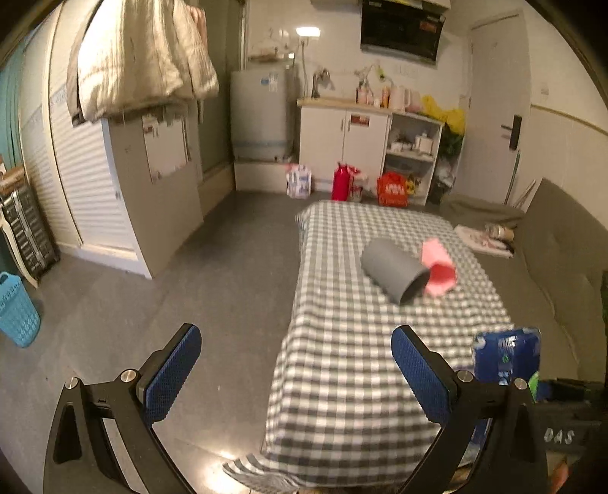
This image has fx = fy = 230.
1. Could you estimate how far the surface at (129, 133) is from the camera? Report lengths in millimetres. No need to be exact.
About 702 mm from the camera.
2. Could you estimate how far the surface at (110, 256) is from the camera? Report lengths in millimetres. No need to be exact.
About 1079 mm from the camera.
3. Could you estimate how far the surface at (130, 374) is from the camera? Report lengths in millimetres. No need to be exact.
About 62 mm from the camera.
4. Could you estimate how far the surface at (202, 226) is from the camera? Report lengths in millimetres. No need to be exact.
About 1491 mm from the camera.
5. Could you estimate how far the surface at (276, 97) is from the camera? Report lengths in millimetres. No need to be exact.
About 1459 mm from the camera.
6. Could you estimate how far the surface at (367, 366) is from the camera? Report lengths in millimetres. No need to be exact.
About 252 mm from the camera.
